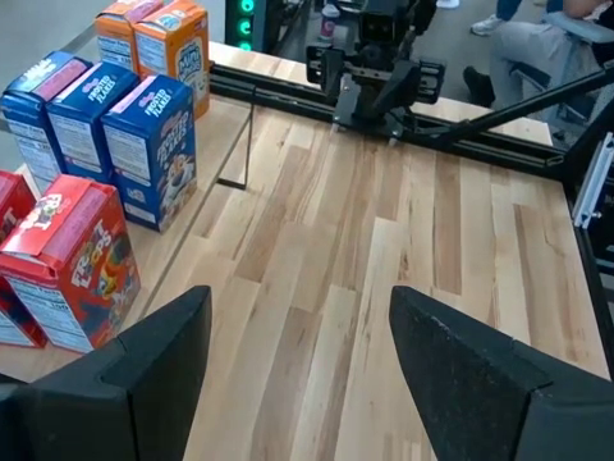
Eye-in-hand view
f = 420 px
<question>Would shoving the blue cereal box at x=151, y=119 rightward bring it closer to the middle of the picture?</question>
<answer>yes</answer>
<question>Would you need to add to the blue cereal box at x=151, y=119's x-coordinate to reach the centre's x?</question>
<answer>yes</answer>
